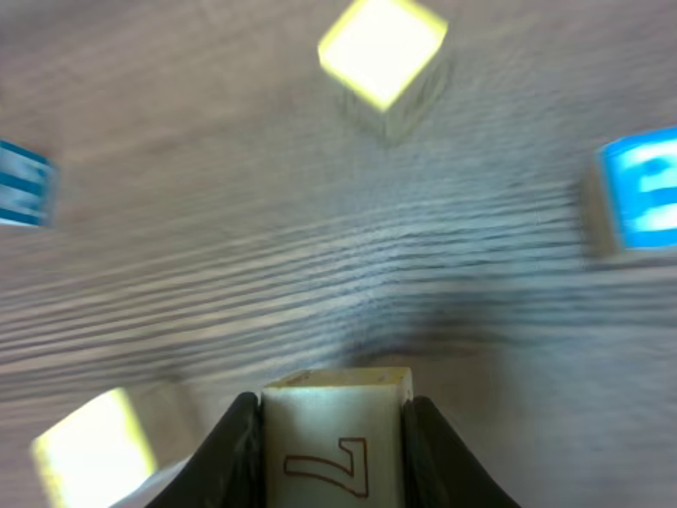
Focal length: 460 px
[request] Check whether the distance from the camera to the point at column 381, row 167 is below 0.07m. Yes or no?
[reply] No
[request] Can you tell how far the point at column 241, row 424 is from the camera? A rough figure will do.
[reply] Roughly 0.08m.
[request] What distance separates the point at column 260, row 270 from the camera? A rough figure will do.
[reply] 0.17m or so.
